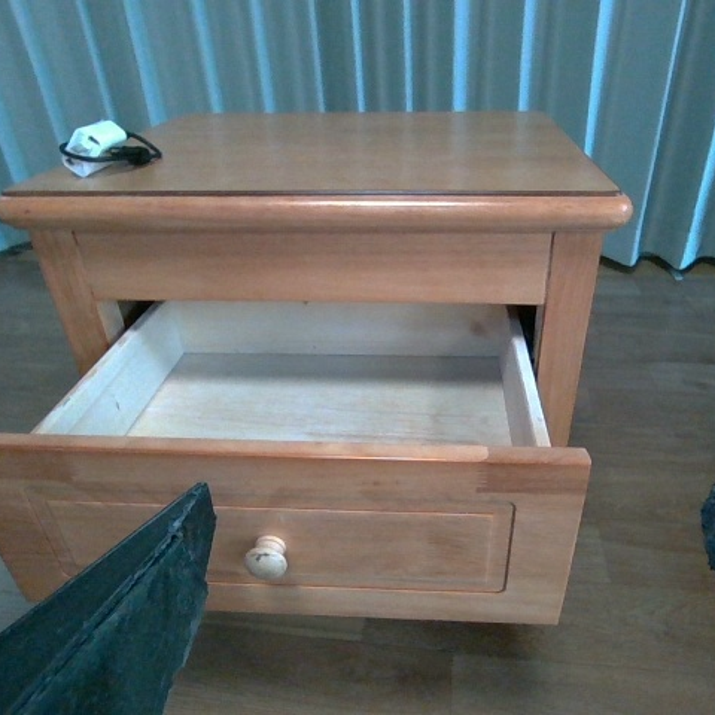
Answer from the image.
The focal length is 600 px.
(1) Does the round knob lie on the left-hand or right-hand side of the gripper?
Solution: Left.
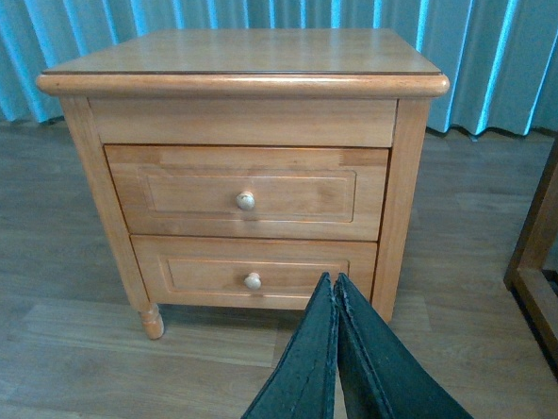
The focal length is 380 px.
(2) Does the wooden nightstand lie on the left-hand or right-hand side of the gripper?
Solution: Left.
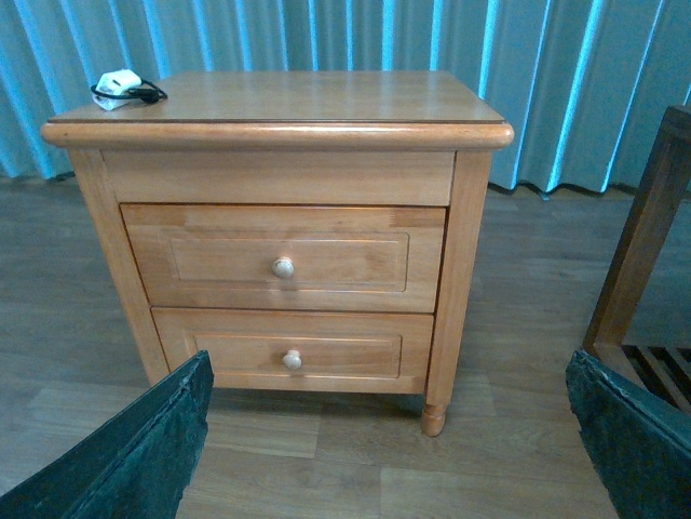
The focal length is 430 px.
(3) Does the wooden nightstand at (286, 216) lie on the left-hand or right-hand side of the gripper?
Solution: Left.
